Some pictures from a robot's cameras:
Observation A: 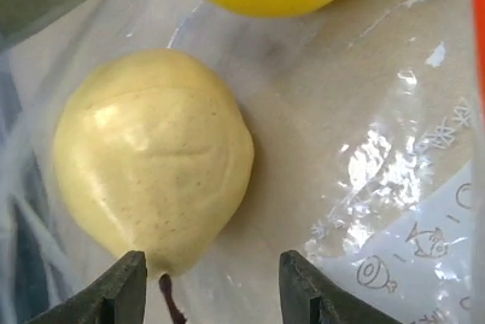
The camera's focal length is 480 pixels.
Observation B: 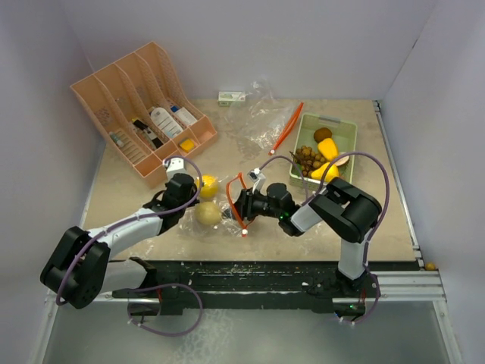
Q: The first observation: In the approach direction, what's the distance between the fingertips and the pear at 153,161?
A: 2.9 centimetres along the approach axis.
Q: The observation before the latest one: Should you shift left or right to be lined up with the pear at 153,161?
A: That's left.
